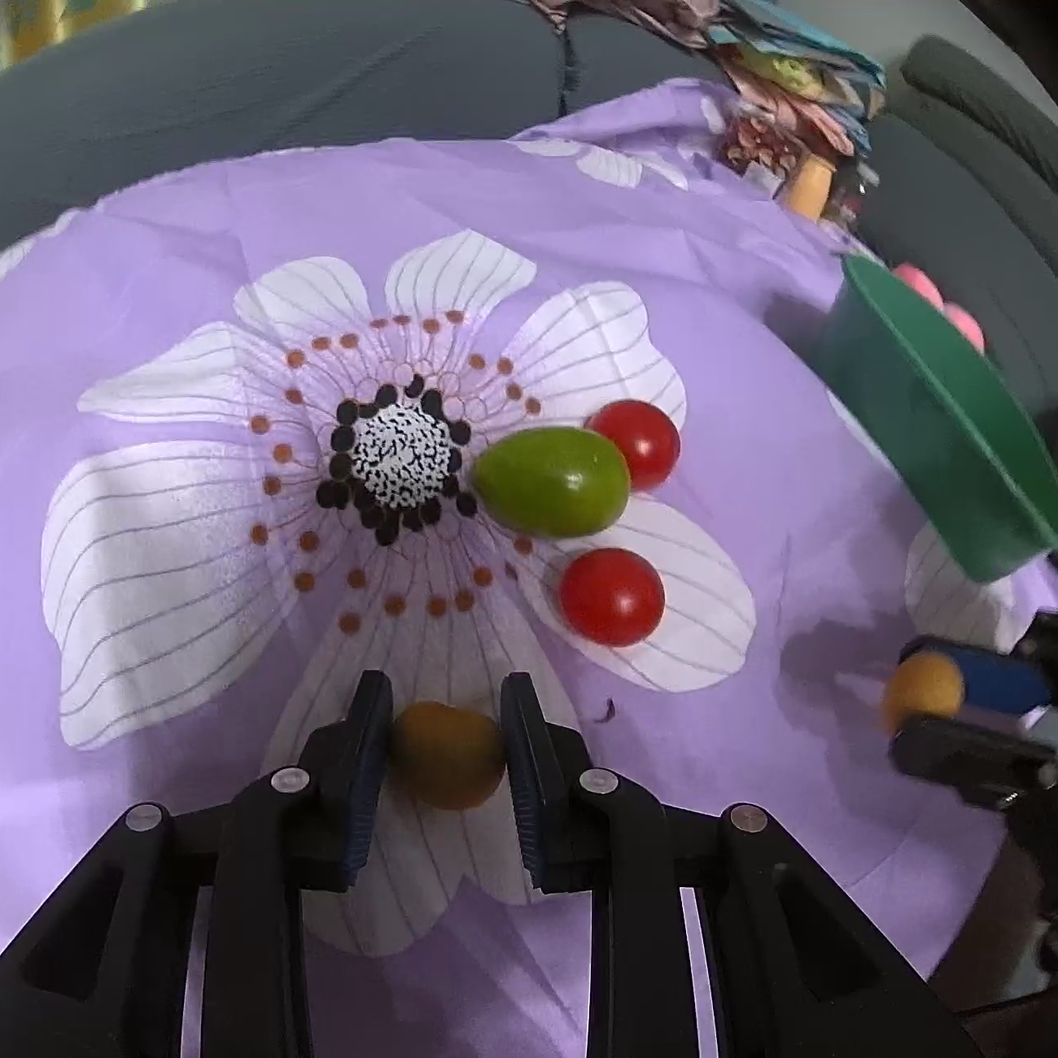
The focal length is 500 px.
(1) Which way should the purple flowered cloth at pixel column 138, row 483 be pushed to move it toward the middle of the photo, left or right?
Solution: right
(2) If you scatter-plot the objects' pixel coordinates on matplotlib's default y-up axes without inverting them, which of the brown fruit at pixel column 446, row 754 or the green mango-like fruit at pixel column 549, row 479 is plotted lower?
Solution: the green mango-like fruit
